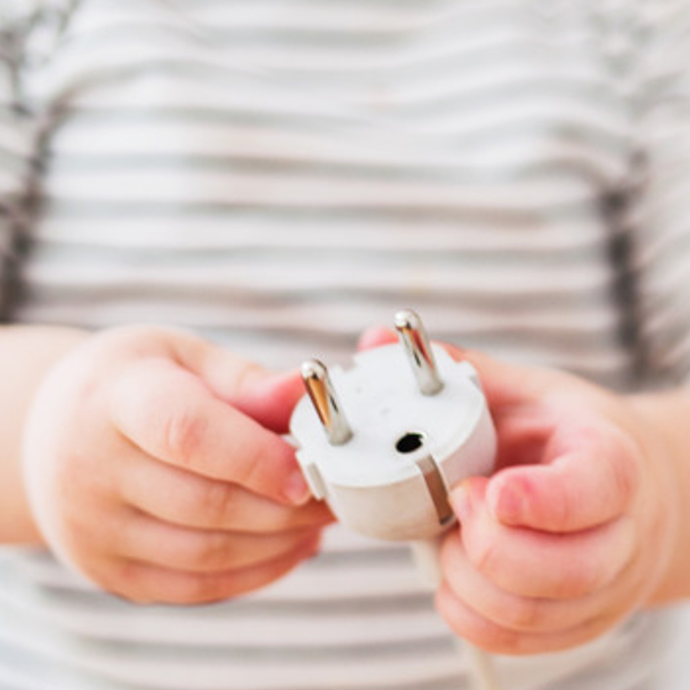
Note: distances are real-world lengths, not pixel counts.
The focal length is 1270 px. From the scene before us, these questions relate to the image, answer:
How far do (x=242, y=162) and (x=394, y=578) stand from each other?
155mm

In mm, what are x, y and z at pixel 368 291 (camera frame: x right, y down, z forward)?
(8, -18, 447)

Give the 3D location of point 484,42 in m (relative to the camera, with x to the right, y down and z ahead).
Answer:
(0.05, -0.11, 0.48)

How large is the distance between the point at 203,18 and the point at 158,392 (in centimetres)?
23

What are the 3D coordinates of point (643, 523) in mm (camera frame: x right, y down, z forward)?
(74, 44, 307)

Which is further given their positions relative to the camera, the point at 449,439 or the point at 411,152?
the point at 411,152

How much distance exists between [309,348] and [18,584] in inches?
5.4

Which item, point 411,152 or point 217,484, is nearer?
point 217,484

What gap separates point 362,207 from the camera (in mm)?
453

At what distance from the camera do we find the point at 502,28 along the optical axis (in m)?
0.48

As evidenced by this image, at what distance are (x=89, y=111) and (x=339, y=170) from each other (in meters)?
0.09

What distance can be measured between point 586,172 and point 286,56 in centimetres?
12

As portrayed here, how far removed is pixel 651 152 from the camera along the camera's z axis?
0.48 metres

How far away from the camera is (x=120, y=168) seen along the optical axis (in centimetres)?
45

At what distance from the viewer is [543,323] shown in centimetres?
46

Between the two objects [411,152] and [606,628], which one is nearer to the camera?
[606,628]

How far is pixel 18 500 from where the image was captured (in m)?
0.37

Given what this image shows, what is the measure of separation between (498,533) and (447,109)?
238mm

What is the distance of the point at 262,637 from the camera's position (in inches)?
17.4

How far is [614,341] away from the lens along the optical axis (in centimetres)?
49

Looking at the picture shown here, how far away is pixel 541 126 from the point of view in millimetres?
461
